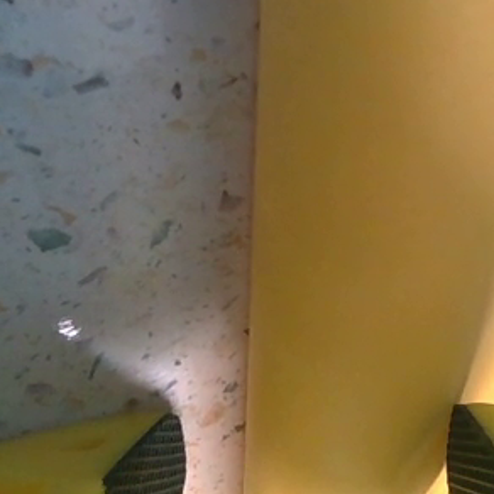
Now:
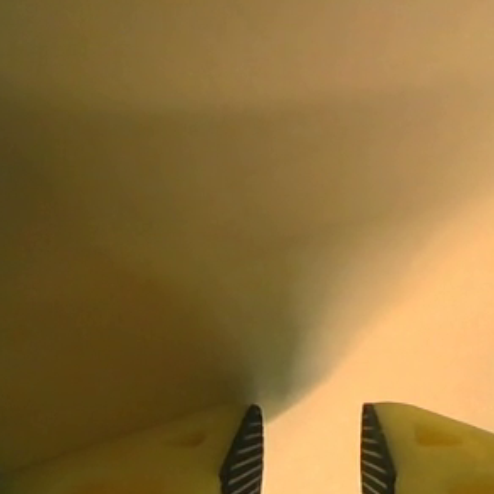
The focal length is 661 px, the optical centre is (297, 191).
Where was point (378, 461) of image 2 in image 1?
on the gripper
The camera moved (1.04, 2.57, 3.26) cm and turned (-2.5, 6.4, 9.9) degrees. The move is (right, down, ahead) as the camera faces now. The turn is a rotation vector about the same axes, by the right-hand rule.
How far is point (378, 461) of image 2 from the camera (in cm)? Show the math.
Match in image 1: it moves with the camera, so can't triangulate
Depth by eye: about 7.8 cm
